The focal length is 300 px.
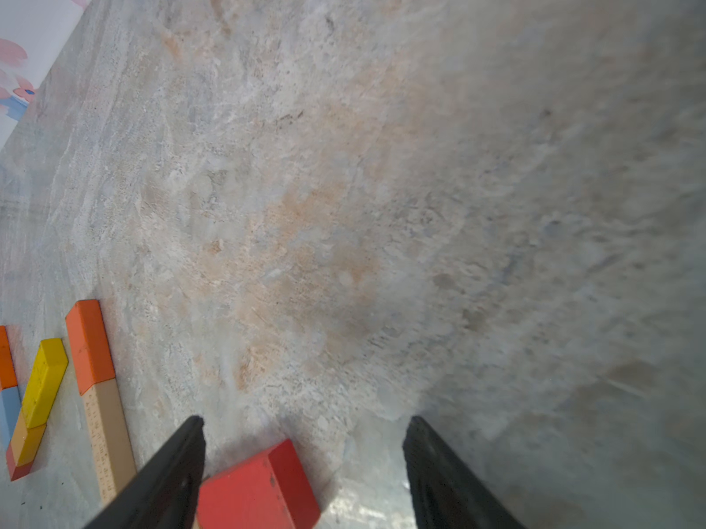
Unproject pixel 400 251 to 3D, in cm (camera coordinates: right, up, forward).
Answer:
(1.5, 0.4, 10.7)

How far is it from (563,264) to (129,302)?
0.233 m

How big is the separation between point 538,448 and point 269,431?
0.101m

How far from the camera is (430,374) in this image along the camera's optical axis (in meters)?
0.102

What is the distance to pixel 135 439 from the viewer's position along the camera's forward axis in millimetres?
180

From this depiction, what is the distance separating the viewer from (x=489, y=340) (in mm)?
96

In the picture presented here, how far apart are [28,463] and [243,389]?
1.153ft

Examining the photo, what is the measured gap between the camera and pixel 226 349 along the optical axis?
0.469 ft

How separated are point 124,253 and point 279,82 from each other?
0.158 m

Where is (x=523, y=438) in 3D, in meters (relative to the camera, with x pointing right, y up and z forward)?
(0.047, -0.046, 0.092)

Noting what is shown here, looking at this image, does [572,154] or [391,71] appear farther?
[391,71]

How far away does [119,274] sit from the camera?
191 mm

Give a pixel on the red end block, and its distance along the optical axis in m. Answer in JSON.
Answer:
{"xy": [256, 490], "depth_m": 0.116}

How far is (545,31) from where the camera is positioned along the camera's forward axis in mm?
91

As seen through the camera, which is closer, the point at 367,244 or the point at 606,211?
the point at 606,211

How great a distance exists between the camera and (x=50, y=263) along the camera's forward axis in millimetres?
253

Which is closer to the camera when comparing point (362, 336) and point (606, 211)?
point (606, 211)

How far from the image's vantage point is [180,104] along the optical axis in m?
0.162
